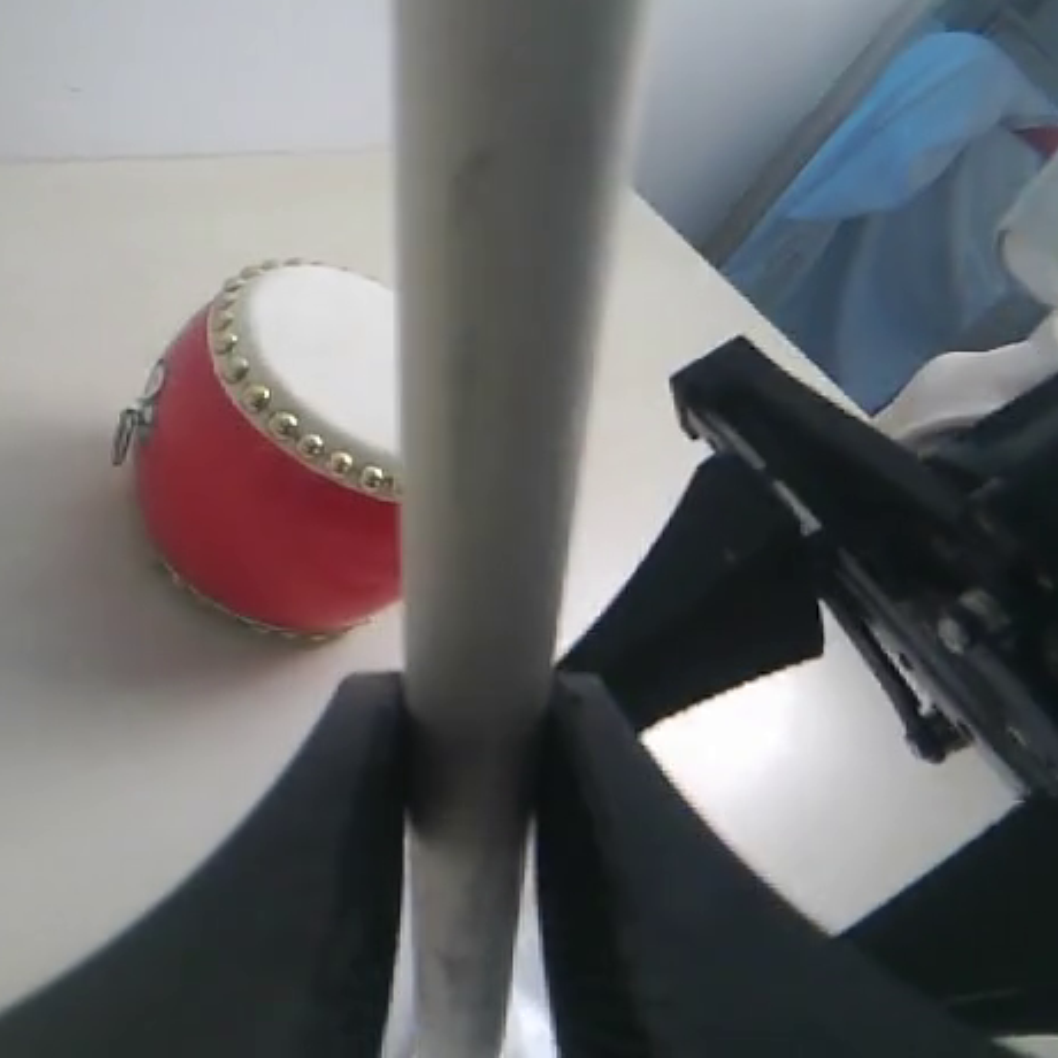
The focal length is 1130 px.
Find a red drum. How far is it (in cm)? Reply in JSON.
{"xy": [258, 435], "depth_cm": 38.4}
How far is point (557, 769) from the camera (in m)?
0.099
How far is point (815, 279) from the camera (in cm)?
215.6
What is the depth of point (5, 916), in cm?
33.1
